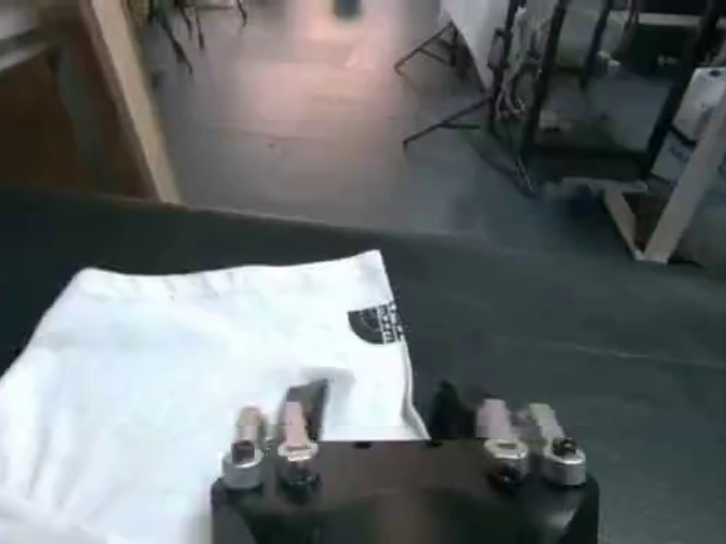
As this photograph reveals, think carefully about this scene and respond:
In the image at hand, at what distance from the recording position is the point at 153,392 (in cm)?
20.2

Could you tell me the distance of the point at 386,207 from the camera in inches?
67.85

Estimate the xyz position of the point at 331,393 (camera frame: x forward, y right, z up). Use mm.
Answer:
(201, -13, -51)

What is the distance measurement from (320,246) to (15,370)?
0.515 ft

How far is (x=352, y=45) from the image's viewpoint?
2990 millimetres

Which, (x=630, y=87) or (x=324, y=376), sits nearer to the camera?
(x=324, y=376)

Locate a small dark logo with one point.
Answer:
(374, 324)

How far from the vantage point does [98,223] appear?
0.293 meters

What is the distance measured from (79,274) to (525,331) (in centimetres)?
23.3

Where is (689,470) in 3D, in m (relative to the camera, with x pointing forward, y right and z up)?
(0.185, 0.128, -0.078)

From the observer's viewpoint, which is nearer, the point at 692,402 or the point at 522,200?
the point at 692,402

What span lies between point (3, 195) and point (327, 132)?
193.9 cm

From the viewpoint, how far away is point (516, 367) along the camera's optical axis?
220 mm

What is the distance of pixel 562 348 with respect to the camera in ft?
0.751

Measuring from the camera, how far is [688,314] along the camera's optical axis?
0.245 meters

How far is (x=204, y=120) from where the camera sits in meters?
2.256

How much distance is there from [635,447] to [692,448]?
0.023m

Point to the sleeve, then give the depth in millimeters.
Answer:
[213, 355], 218 millimeters
